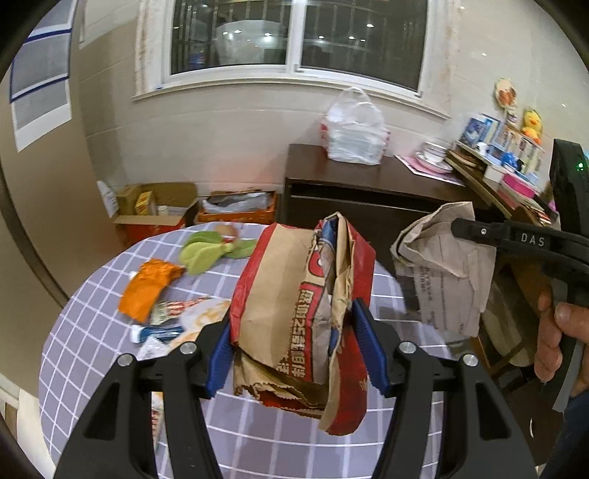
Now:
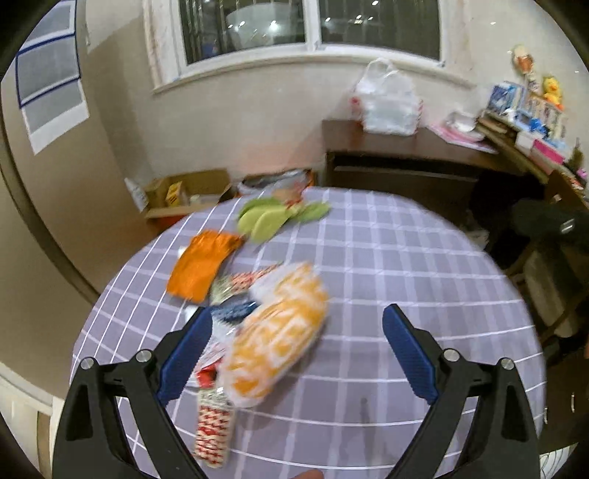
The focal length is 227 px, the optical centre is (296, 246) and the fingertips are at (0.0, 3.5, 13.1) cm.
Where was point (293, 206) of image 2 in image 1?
[228, 243]
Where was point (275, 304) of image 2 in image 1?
[194, 332]
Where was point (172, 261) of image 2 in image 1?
[124, 283]
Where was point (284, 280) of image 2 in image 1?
[205, 313]
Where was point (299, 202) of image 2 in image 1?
[233, 241]
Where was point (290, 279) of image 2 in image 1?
[209, 313]
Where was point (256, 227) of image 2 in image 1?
[194, 261]
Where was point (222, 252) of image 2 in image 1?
[164, 281]
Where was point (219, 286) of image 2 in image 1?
[159, 310]
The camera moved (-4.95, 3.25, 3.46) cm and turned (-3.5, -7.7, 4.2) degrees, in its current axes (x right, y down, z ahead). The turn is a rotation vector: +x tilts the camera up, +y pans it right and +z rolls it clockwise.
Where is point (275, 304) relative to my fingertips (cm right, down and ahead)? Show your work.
Same point in image 1: (194, 332)
Lens distortion: too large to triangulate
Depth by eye: about 17.0 cm
Right of the camera: about -1.6 cm
Down from the camera: about 4.5 cm
From the fingertips = (right, down, depth) - fingertips = (-1.6, 4.5, 17.0) - (0.0, 3.5, 13.1) = (-1.6, 1.0, 3.9) cm
If I closed now, would that point be between the fingertips? no
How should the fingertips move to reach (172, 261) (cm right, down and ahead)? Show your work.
Same point in image 1: (124, 283)
Lens distortion: too large to triangulate
Depth by eye: about 25.9 cm
Right of the camera: about -15.9 cm
Down from the camera: about 2.0 cm
From the fingertips = (right, down, depth) - fingertips = (-15.9, 2.0, 25.9) - (0.0, 3.5, 13.1) = (-15.9, -1.5, 12.8) cm
If I closed now, would that point be between the fingertips? no
